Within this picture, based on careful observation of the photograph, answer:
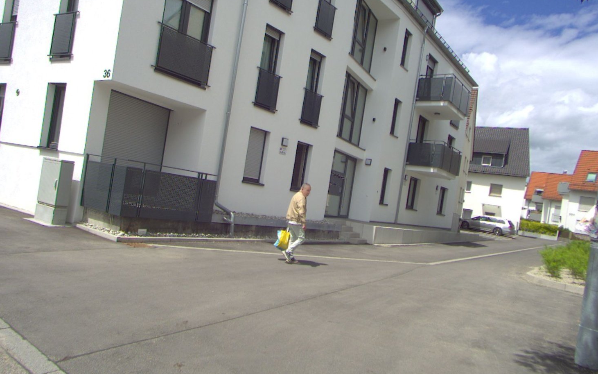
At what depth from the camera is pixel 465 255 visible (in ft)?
54.3

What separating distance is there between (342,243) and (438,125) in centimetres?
1145

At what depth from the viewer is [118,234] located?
27.0 feet

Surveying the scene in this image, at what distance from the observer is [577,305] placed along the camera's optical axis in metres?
8.53

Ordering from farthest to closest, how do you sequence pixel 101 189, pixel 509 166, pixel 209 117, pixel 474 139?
pixel 509 166
pixel 474 139
pixel 209 117
pixel 101 189

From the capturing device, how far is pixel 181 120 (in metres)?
11.0

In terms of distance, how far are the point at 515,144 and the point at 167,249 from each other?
4587 centimetres

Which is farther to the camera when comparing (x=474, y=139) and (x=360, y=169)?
(x=474, y=139)

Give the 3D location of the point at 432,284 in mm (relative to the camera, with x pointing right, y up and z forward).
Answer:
(2772, -1972, 8622)

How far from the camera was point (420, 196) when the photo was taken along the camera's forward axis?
21.2m

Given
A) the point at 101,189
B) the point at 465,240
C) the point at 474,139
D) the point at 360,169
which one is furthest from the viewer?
the point at 474,139

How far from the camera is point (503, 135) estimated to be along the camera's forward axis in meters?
47.0

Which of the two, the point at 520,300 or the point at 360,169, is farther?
the point at 360,169

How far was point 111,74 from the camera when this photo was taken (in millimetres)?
8566

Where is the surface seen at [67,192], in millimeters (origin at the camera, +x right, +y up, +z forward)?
(-5108, -116, 8634)

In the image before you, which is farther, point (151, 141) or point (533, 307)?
point (151, 141)

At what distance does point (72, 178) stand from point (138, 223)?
71.2 inches

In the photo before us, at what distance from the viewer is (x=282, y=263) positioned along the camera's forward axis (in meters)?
8.45

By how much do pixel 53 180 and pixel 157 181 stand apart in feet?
7.47

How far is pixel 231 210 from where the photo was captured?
11.5 m

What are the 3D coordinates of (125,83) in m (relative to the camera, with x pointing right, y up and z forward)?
(-3.85, 2.20, 8.76)

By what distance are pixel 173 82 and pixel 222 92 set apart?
59.2 inches

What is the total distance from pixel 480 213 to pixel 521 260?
94.3 ft
